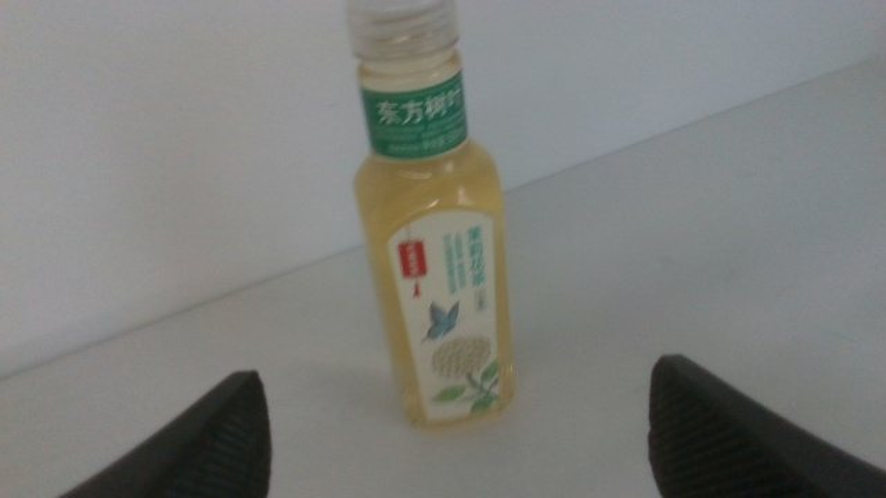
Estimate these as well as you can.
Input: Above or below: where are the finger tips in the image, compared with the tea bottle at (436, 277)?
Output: Below.
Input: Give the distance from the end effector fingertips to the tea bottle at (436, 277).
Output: 14.8 centimeters.
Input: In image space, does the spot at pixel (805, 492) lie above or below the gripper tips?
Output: Below.
